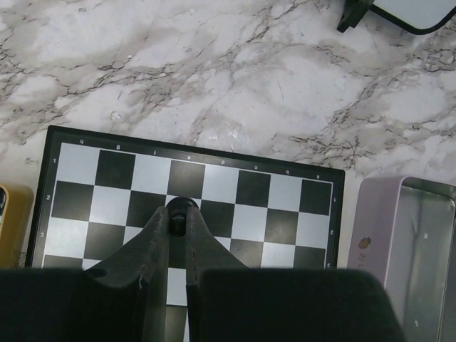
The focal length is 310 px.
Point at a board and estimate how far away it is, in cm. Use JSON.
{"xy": [269, 201], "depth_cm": 28.9}
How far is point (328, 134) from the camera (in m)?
0.32
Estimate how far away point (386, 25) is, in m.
0.34
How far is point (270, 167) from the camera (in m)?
0.29
